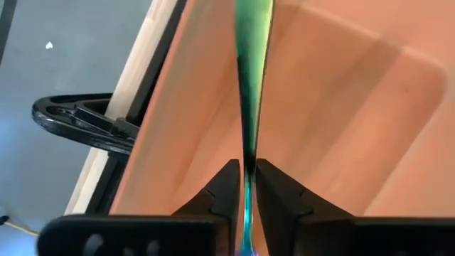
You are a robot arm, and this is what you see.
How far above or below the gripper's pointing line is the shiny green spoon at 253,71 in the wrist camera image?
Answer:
You need 4.8 cm up.
